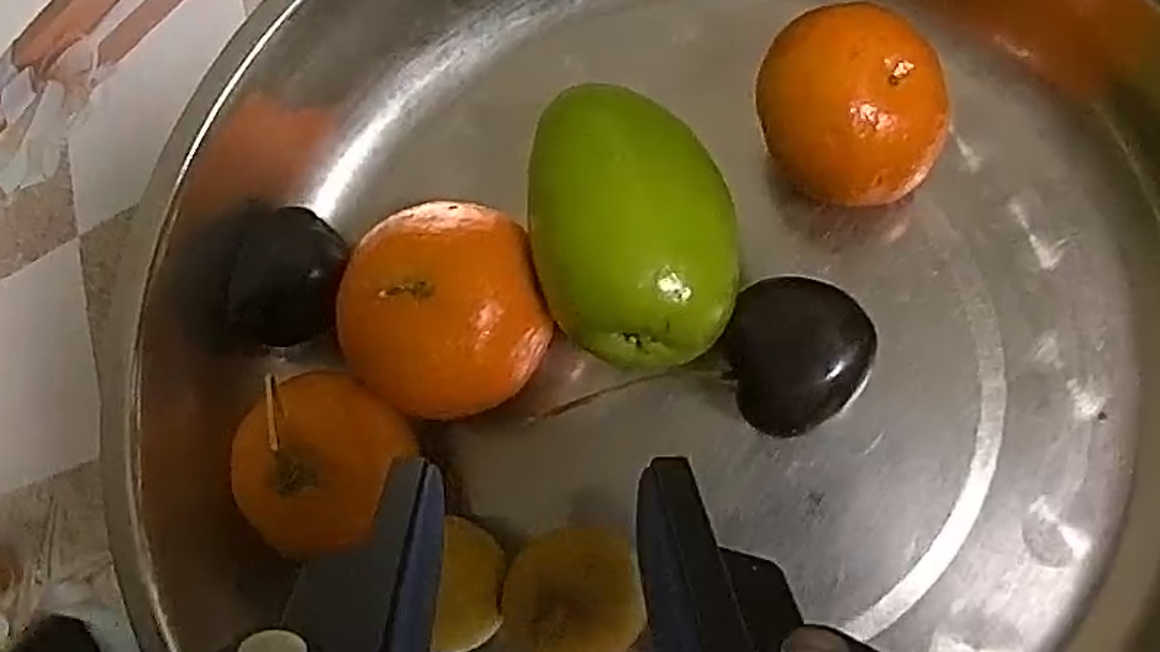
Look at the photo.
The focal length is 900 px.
Question: Set the gripper width for the green mango located at x=628, y=204: how wide is it?
(A) 0.017 m (B) 0.008 m (C) 0.035 m
Answer: (C)

Question: Find the depth of the round metal bowl located at x=1083, y=467.
(A) 0.302 m (B) 0.142 m (C) 0.642 m
Answer: (B)

Question: Report the depth value at the green mango located at x=628, y=204.
(A) 0.144 m (B) 0.078 m (C) 0.042 m (D) 0.023 m
Answer: (A)

